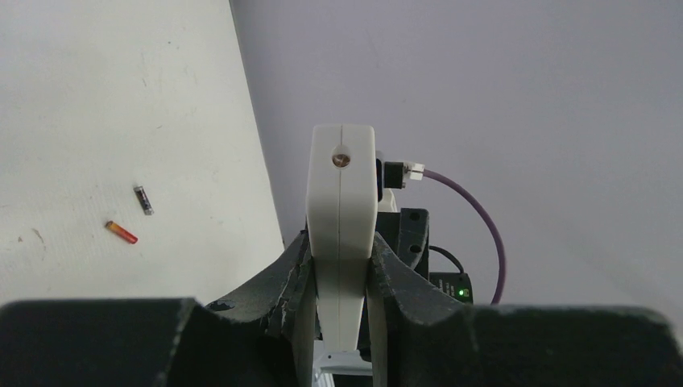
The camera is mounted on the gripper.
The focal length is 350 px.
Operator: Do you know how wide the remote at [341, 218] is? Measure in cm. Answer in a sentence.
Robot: To grasp the remote at [341, 218], the gripper must open about 1.9cm.
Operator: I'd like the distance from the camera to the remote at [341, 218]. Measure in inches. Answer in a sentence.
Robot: In this image, the depth of the remote at [341, 218] is roughly 3.9in.
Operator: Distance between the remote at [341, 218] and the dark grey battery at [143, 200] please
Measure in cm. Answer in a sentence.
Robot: As the crow flies, the remote at [341, 218] to the dark grey battery at [143, 200] is 48.4cm.
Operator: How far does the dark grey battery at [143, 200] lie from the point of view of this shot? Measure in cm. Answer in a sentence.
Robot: Relative to the camera, the dark grey battery at [143, 200] sits at a depth of 49.0cm.
